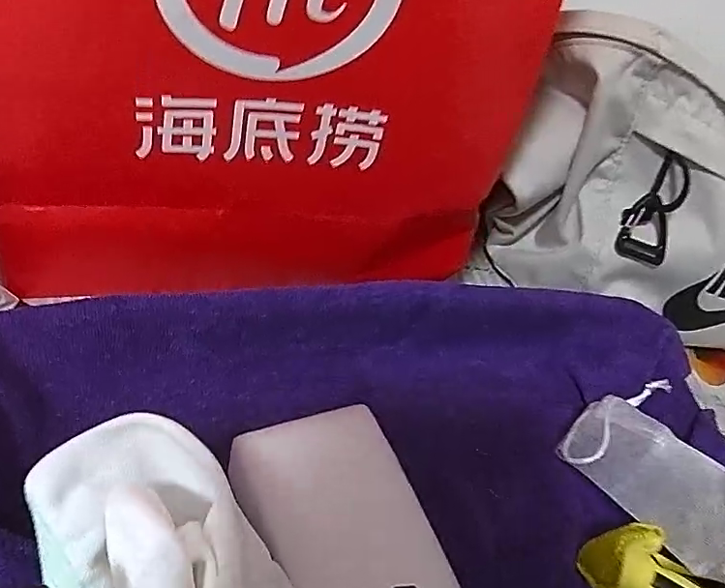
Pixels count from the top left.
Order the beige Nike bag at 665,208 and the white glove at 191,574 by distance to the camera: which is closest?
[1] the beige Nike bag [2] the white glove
2
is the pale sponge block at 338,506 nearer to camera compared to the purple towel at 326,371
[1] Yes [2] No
1
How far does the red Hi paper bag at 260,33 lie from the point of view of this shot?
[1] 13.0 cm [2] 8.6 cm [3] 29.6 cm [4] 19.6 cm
4
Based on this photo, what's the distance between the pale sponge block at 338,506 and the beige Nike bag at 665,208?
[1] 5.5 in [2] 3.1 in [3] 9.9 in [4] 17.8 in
3
